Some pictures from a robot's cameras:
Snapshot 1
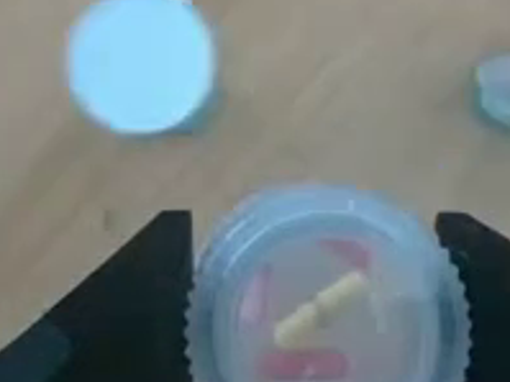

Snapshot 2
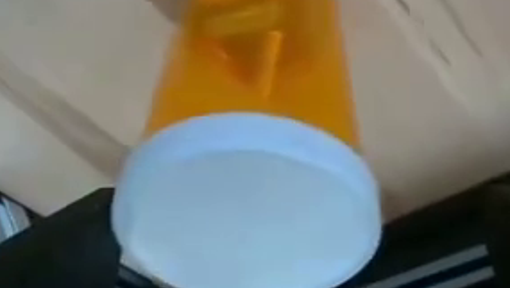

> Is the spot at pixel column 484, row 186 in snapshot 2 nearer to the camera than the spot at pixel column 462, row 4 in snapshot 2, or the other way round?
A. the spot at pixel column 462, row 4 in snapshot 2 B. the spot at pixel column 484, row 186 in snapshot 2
A.
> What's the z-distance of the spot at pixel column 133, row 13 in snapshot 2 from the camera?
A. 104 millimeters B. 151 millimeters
B.
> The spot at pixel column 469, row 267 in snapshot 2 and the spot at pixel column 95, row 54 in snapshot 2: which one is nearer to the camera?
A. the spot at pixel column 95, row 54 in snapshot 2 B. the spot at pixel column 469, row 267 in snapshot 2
A.
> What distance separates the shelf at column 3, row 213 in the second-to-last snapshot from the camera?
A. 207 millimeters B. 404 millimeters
A.
